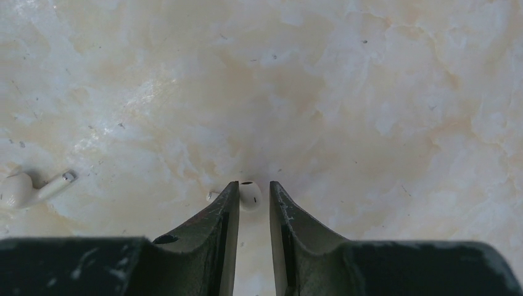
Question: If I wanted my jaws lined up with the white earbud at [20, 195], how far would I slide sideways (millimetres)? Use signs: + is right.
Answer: -115

